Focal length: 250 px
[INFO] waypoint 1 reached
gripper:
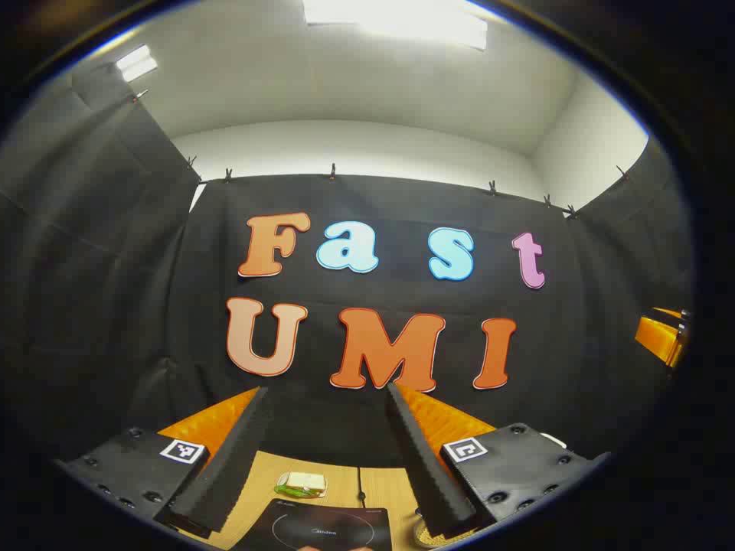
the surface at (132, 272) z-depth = 575 millimetres.
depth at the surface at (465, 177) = 2140 millimetres.
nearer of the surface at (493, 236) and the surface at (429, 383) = The surface at (429, 383).
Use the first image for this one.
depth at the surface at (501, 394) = 690 millimetres.
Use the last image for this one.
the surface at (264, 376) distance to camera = 749 millimetres.
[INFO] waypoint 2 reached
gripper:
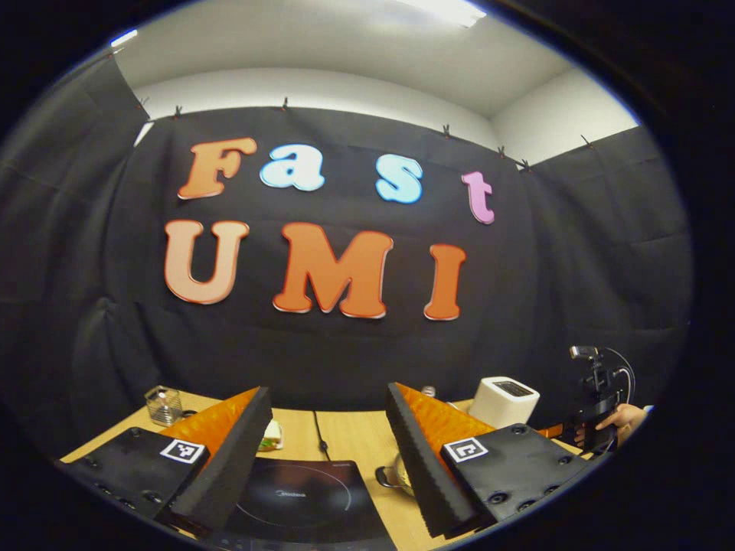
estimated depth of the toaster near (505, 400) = 514 millimetres.
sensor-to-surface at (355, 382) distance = 759 millimetres.
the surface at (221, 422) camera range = 85 millimetres.
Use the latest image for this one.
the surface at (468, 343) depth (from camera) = 822 millimetres.
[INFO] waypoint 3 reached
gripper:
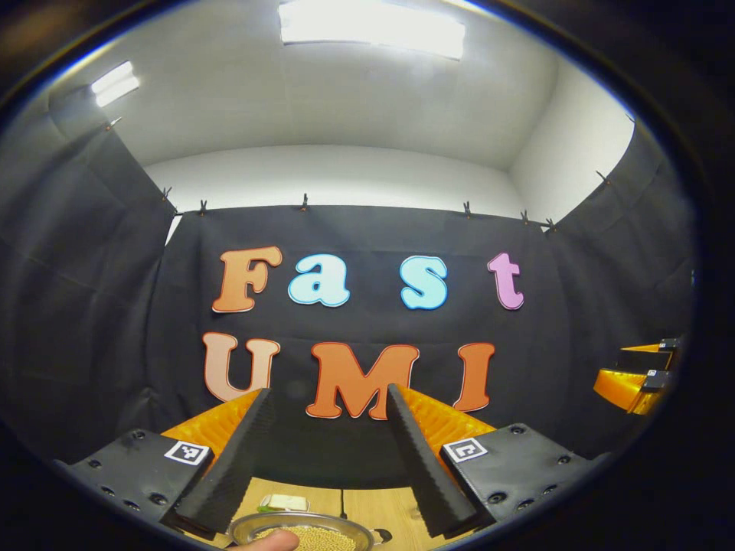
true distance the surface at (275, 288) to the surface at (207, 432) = 858 millimetres.
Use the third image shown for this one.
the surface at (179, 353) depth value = 708 millimetres.
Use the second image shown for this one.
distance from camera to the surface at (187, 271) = 643 millimetres.
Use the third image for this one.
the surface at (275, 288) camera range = 881 millimetres.
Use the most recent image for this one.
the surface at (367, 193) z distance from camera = 2256 millimetres.
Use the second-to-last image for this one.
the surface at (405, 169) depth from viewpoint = 889 millimetres.
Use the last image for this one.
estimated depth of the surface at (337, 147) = 2392 millimetres.
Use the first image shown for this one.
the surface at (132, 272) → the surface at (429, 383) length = 1149 millimetres.
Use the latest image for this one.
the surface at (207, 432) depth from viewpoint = 71 millimetres.
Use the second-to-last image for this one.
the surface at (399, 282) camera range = 814 millimetres.
